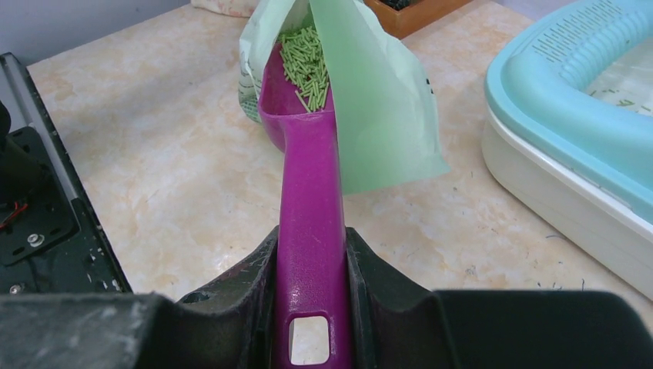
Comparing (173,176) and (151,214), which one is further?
(173,176)

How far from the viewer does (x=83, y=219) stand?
1.191ft

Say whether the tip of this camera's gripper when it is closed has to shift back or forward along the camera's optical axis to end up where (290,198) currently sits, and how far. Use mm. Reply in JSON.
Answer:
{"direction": "back", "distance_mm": 28}

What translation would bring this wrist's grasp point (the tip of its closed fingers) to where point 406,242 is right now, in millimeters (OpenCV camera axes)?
(85, 36, 191)

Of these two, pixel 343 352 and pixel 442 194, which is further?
pixel 442 194

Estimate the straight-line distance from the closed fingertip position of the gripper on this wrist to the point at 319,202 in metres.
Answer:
0.034

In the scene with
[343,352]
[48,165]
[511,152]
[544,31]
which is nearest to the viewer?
[343,352]

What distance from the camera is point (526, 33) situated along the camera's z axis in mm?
361

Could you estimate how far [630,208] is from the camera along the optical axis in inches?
9.77

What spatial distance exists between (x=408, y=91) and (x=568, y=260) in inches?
10.85

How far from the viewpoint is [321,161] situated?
133 millimetres

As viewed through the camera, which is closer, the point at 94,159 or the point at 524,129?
the point at 524,129

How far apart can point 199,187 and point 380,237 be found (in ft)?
0.702

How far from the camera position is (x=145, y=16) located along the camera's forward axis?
0.614 m

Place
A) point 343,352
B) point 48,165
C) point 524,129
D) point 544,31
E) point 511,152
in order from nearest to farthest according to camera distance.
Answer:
point 343,352, point 524,129, point 511,152, point 544,31, point 48,165

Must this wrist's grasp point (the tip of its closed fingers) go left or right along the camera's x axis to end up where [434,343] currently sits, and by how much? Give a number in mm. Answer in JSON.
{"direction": "right", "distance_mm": 16}

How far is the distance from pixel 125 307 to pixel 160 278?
33.5 cm

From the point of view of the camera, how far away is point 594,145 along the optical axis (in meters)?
0.258

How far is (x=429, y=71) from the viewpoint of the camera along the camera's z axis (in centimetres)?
48.8

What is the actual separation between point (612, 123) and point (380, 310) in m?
0.289

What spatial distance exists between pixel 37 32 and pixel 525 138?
2.400 ft

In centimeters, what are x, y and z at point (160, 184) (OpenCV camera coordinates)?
(-19.5, -0.3, 38.9)

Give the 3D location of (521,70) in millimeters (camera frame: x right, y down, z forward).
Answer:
(176, -105, 297)

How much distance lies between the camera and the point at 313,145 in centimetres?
13.9

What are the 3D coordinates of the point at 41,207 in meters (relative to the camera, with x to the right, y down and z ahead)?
(-0.313, 0.023, 0.362)

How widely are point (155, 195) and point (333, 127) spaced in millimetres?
307

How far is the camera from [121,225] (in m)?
0.360
